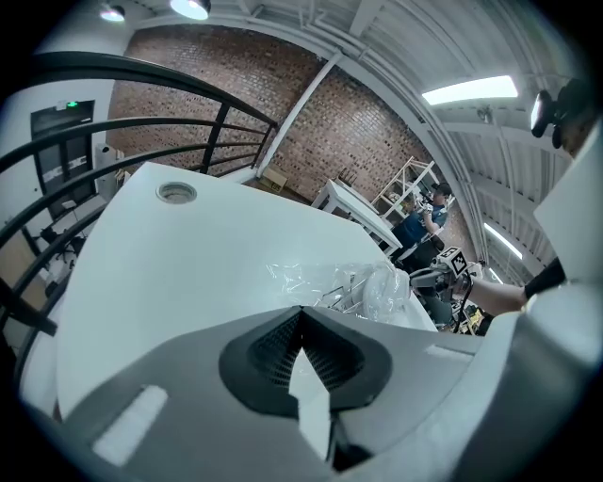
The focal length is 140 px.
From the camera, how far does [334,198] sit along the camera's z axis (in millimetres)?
1009

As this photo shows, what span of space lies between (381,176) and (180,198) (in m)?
3.023

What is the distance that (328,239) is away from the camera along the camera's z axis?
371 millimetres

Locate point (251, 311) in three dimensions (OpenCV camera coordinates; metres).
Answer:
(-0.054, 0.078, 0.139)

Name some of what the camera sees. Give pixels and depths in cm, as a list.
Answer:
- person (420, 222): 143.6 cm

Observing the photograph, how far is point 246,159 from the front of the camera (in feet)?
7.485

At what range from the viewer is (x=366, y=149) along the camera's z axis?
2151mm

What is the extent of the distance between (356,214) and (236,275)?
104.6 centimetres

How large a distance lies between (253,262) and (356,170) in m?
2.763

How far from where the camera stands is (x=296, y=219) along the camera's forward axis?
1.148 ft

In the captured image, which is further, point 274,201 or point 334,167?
point 334,167

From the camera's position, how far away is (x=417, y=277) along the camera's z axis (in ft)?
1.119

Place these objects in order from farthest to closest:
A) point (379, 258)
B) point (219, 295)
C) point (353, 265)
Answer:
point (379, 258) > point (353, 265) > point (219, 295)

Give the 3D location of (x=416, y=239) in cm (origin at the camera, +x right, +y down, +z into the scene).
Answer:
(148.7, 1.5, 153.8)

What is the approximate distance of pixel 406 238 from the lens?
1.604m

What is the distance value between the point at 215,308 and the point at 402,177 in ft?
10.416

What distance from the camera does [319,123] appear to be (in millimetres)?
1971

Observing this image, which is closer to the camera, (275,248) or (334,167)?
(275,248)
